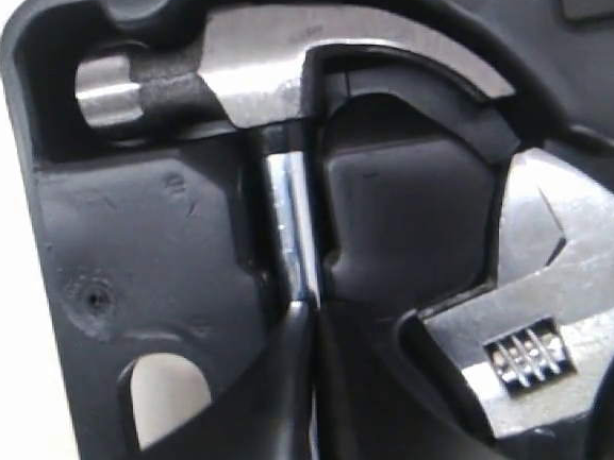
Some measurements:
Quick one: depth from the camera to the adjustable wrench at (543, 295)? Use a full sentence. Seen from the camera, the adjustable wrench at (543, 295) lies at a depth of 11.0 cm.
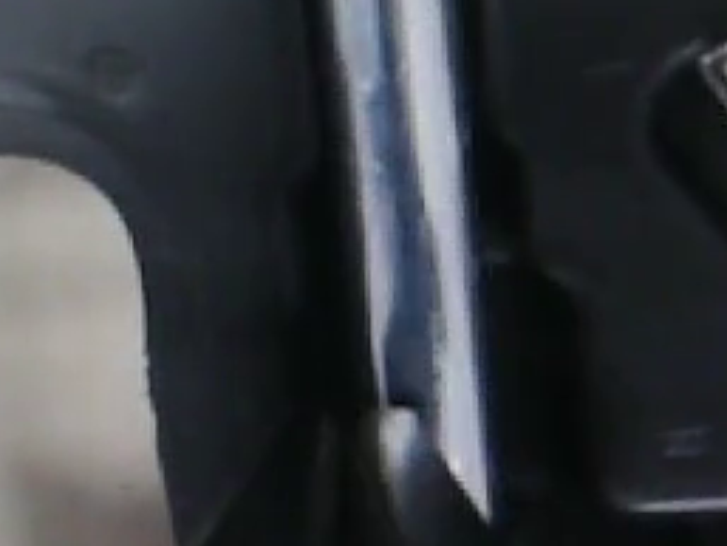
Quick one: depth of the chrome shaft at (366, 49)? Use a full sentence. Seen from the camera, the chrome shaft at (366, 49) lies at a depth of 11.4 cm.
